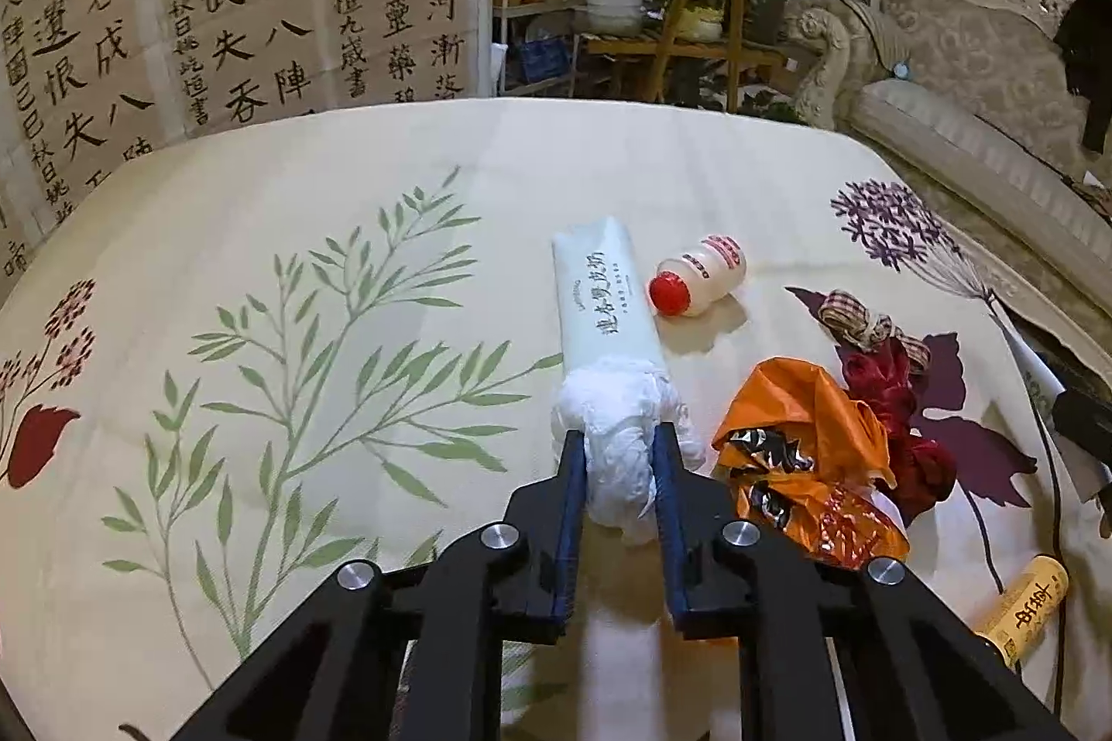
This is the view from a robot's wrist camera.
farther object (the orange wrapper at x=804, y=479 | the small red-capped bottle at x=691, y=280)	The small red-capped bottle
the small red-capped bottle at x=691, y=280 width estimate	0.023 metres
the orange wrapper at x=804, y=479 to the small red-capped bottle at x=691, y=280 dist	0.089 metres
